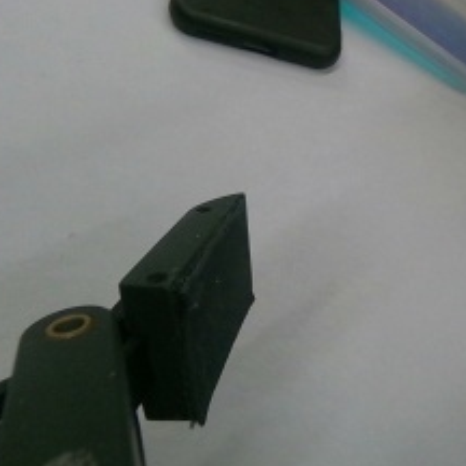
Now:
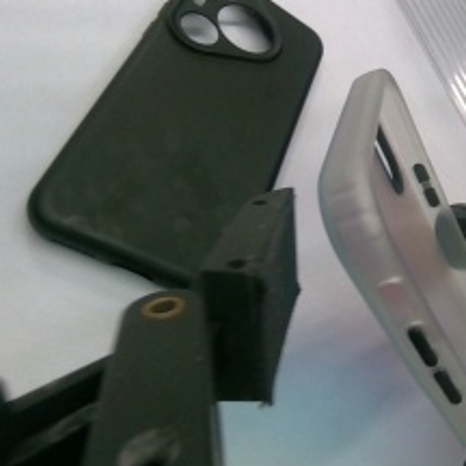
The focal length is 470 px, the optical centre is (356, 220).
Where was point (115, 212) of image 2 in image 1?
[234, 8]
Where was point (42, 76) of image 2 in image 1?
out of view
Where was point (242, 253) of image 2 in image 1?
on the gripper
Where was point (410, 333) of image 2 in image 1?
moved
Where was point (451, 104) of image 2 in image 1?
out of view
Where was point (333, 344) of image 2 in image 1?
[431, 97]
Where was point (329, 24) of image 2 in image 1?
out of view
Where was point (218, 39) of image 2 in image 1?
out of view
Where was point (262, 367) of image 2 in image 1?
on the gripper
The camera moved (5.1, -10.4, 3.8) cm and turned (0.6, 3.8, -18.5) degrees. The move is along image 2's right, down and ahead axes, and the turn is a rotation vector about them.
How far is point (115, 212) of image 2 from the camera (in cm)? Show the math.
Match in image 1: (234, 8)
Lens distortion: small
Without the rotation = (234, 8) rotated by (-0.6, -3.8, 18.5) degrees = (276, -22)
Parallax in y = -22 - 212 = -234 px
Pixels from centre = -22 - 220 = -242 px
Depth = (focal length * move down - pixels from centre * move ahead) / parallax = (470 * (-10.4) - (-242) * 3.8) / (-234) = (-4888 - (-919.6)) / (-234) = -3968.4 / (-234) = 17.0 cm
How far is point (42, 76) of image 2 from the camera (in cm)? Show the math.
Match in image 1: out of view, so can't triangulate
Depth ~ 18.0 cm
